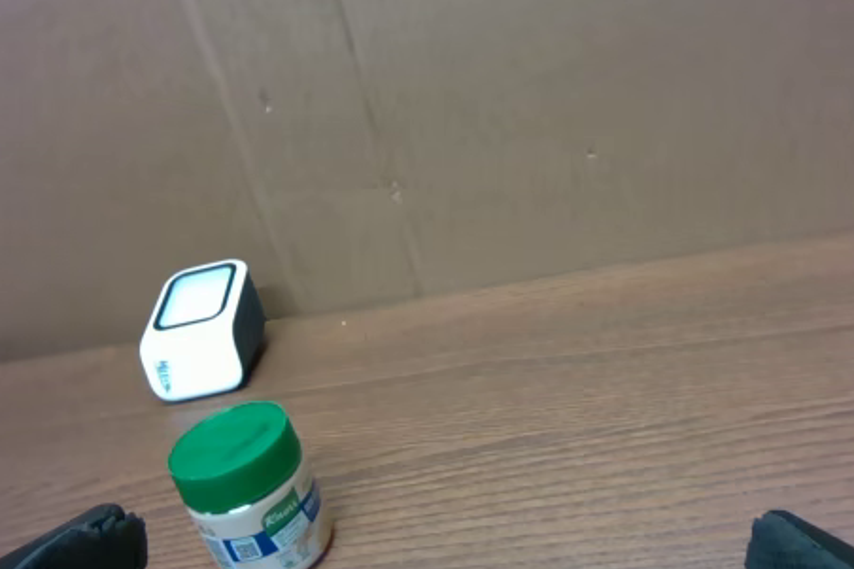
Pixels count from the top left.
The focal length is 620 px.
the green-lidded jar at x=239, y=467 lateral offset from jaws (centimetres; use signs: + is right):
-10.9
forward distance from the jaw tips along the gripper's pointing direction to the green-lidded jar at x=239, y=467 (centimetres):
17.1
